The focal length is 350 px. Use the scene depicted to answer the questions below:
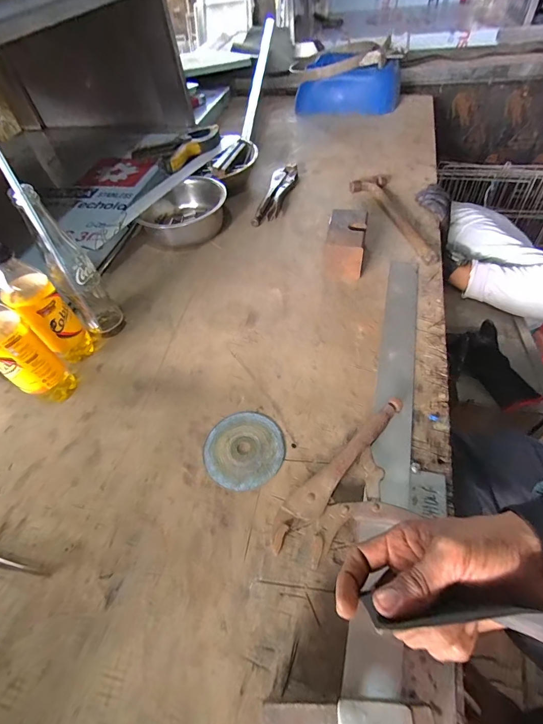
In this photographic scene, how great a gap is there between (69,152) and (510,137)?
145.8 centimetres

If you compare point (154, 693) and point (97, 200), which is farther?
point (97, 200)

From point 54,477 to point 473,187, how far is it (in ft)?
5.07

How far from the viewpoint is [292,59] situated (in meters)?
1.21

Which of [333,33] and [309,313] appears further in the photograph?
[333,33]

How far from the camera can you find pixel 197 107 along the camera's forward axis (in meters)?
1.02

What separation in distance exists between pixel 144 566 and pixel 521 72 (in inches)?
62.20

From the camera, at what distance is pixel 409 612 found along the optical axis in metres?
0.22

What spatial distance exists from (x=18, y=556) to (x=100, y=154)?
1.04m

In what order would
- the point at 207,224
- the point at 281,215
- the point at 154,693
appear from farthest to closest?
the point at 281,215, the point at 207,224, the point at 154,693

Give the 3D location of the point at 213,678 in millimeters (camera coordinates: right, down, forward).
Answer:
(-48, 266, 298)

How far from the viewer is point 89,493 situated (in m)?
0.40

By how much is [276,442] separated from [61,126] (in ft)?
3.88

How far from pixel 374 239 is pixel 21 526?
65.9cm

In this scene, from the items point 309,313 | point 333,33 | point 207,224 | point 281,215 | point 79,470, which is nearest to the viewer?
point 79,470

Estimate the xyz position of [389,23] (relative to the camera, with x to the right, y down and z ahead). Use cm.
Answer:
(44.2, -125.7, 125.6)

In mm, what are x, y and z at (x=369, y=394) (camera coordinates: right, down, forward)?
(128, 42, 447)

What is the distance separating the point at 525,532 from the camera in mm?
250

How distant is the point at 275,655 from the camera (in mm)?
305

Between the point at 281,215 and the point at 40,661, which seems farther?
the point at 281,215

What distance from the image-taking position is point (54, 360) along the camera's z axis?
445 mm

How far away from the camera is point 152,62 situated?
839 mm

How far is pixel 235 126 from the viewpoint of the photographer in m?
1.21
